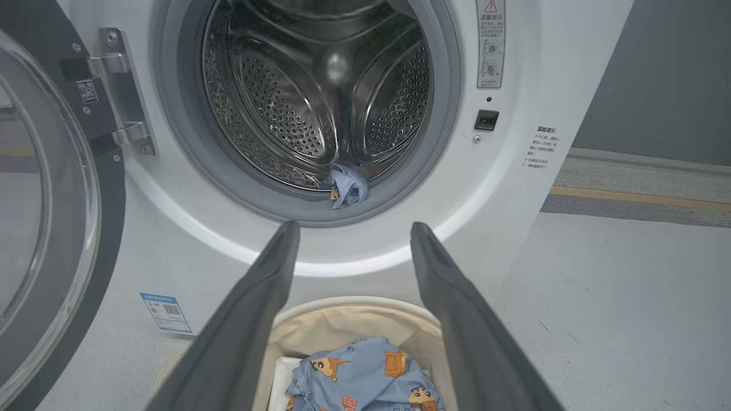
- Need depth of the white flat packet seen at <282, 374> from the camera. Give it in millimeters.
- approx. 432 mm
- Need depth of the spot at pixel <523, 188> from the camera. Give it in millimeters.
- approx. 348 mm
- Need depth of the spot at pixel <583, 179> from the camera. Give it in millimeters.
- approx. 1203 mm
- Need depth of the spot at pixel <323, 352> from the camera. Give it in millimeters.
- approx. 461 mm
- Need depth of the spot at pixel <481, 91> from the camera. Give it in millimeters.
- approx. 307 mm
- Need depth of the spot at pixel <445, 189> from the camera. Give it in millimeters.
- approx. 376 mm
